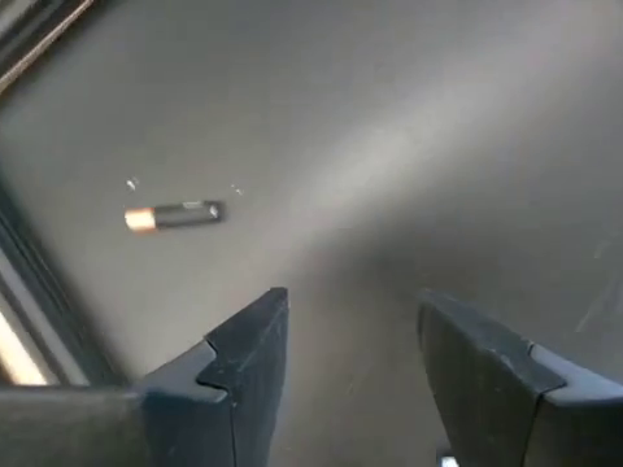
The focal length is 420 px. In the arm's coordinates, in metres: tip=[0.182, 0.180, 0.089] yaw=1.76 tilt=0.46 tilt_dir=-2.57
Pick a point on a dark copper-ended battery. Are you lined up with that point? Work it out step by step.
Dark copper-ended battery: pixel (195, 213)
Where the gripper would land: (372, 293)
Offset right in the picture ≈ -0.087 m
Offset up in the picture ≈ 0.039 m
Picture right, in the arm's axes = (cos(yaw), sin(yaw)) = (cos(1.76), sin(1.76)) = (-0.188, 0.982)
Picture up, in the arm's axes = (-sin(yaw), cos(yaw)) = (-0.982, -0.188)
Move = offset right · picture right + offset up · picture up = -0.087 · (-0.188, 0.982) + 0.039 · (-0.982, -0.188) = (-0.022, -0.093) m
Goal = tip + move = (0.182, 0.180) + (-0.022, -0.093) = (0.160, 0.087) m
Length of the move = √((-0.022)² + (-0.093)²) = 0.096 m
Lined up (within 0.02 m)? 0.096 ≥ 0.02, so no
